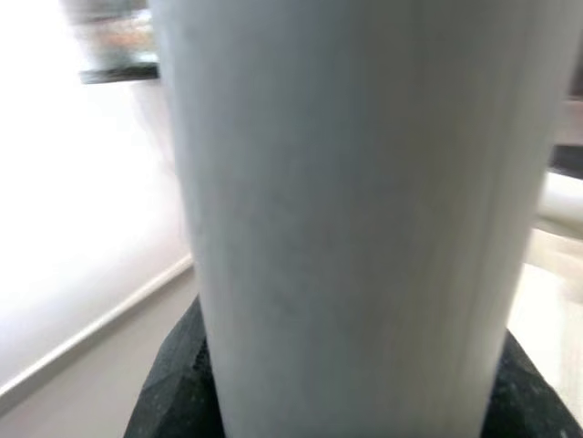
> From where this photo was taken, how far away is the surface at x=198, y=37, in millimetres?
The camera is 44mm from the surface at x=198, y=37.
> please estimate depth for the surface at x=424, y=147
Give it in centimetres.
Close to 4.5cm.
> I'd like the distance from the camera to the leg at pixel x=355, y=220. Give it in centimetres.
4.9cm, roughly.
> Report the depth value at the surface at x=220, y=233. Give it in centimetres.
5.5cm.
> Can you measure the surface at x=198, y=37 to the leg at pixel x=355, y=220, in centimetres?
It's about 3.0cm.
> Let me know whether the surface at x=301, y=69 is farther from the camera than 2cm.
Yes
